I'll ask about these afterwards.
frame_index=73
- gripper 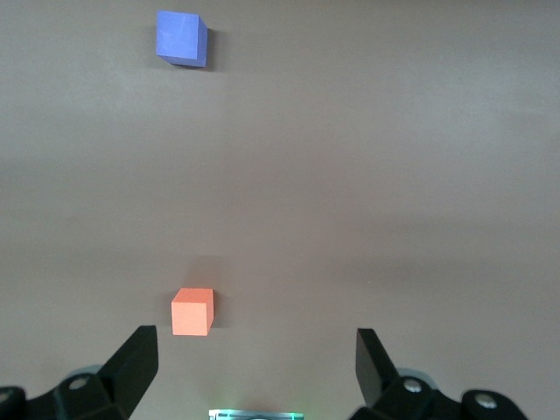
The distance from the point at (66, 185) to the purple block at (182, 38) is 0.33 m.
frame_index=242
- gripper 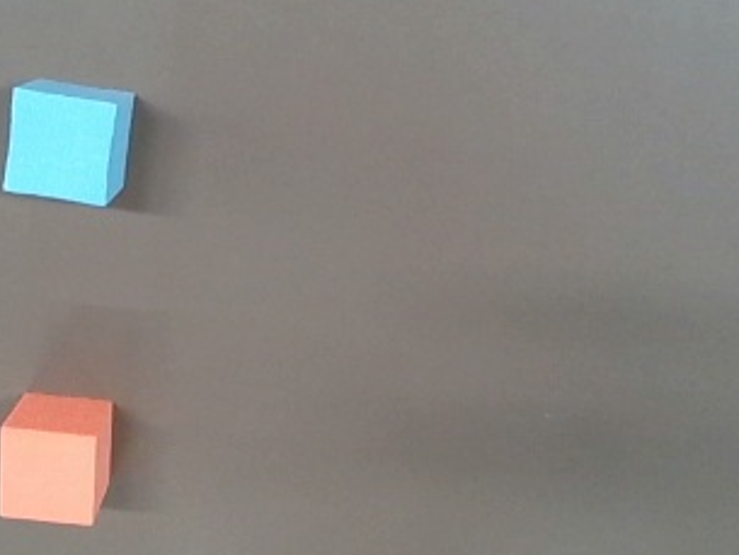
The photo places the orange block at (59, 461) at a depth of 0.56 m.
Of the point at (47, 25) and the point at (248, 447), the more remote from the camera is the point at (248, 447).
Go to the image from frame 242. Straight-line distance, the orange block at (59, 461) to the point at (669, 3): 0.46 m.
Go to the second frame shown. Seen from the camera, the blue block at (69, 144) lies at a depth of 0.51 m.
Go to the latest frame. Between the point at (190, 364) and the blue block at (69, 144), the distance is 0.18 m.
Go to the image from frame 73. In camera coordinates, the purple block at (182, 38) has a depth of 0.48 m.
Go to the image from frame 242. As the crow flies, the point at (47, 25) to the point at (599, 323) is 0.40 m.
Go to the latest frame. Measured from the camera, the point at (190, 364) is 0.62 m away.
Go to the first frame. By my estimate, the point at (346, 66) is 0.55 m from the camera.
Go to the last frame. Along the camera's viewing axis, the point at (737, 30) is 0.59 m out.
